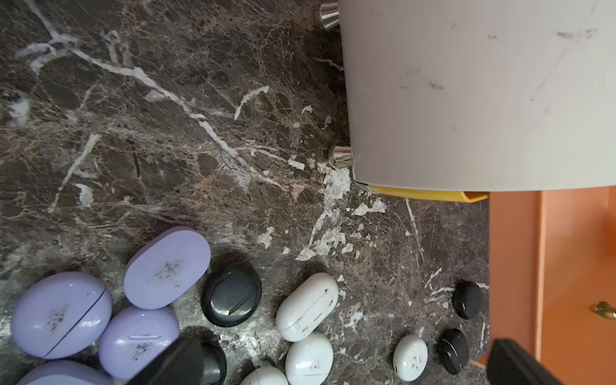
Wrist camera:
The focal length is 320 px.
Input: How far does the spot at pixel (291, 296) lie from the point of view of this shot? Roughly is fine. Reply in plain English.
Output: Seen from the camera, the spot at pixel (291, 296) lies at a depth of 31 centimetres.
Input: How far away does the spot at pixel (318, 188) sit from the point where this was shot? Roughly is fine. Reply in plain English.
Output: The camera sees the spot at pixel (318, 188) at a depth of 32 centimetres.
Input: How far from the camera would you say the spot at pixel (608, 116) is? Roughly is fine. Reply in plain English.
Output: The estimated depth of the spot at pixel (608, 116) from the camera is 12 centimetres.
Input: How far is the spot at pixel (48, 16) beyond the spot at pixel (503, 326) as seen from the camera? Roughly is fine. Reply in plain English.
Output: Measured from the camera, the spot at pixel (48, 16) sits behind the spot at pixel (503, 326) by 4 centimetres.
